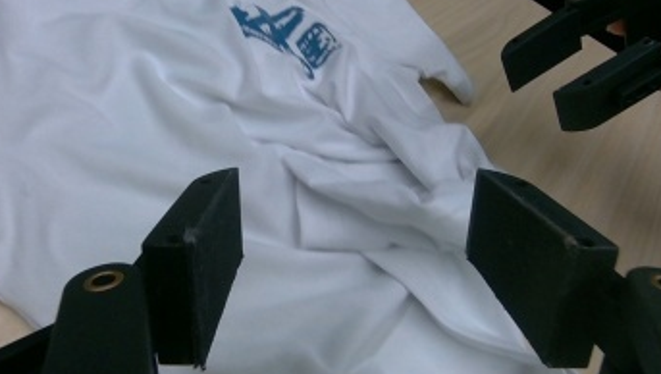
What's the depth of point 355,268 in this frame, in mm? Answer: 197 mm, roughly.
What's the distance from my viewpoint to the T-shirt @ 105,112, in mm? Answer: I'd say 208 mm.
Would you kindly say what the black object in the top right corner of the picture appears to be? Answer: Another black gripper
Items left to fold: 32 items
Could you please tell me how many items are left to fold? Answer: There are 32 items left to fold.
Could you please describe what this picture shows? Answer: A crumpled white garment with a blue print lies on a light wood-look surface, with black gripper jaws in the foreground and another black gripper at the top right.
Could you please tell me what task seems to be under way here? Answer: Handling or folding laundry
